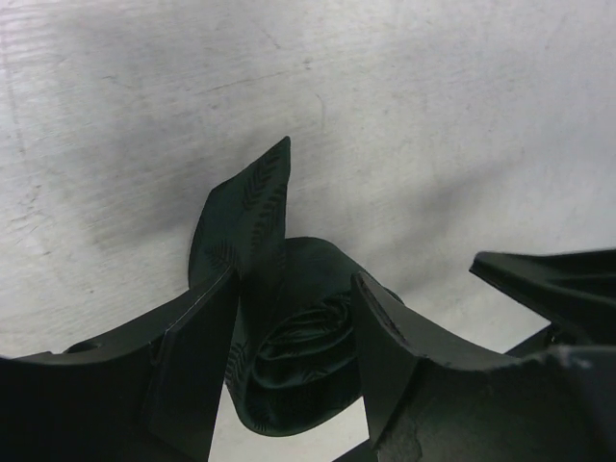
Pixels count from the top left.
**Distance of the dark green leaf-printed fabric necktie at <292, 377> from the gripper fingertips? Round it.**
0.07m.

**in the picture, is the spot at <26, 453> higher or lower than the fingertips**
Lower.

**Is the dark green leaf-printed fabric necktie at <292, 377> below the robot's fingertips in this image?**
Yes.

